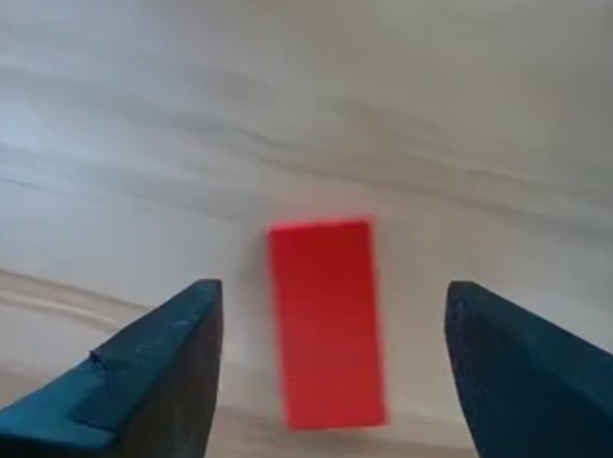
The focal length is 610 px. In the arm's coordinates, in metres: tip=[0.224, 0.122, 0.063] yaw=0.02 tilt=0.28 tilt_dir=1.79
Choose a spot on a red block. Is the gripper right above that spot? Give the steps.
Red block: pixel (319, 253)
Spot straight below the gripper: (337, 249)
Offset right in the picture ≈ -0.005 m
Offset up in the picture ≈ -0.002 m
Picture right, in the arm's axes = (cos(yaw), sin(yaw)) = (cos(0.02), sin(0.02)) = (1.000, 0.020)
Picture up, in the arm's axes = (-sin(yaw), cos(yaw)) = (-0.020, 1.000)
Move = offset right × picture right + offset up × picture up = -0.005 × (1.000, 0.020) + (-0.002) × (-0.020, 1.000) = (-0.005, -0.002) m
New position = tip + move = (0.224, 0.122) + (-0.005, -0.002) = (0.219, 0.120) m
Distance to move = √((-0.005)² + (-0.002)²) = 0.005 m
Lined up (within 0.02 m)? 0.005 < 0.02, so yes
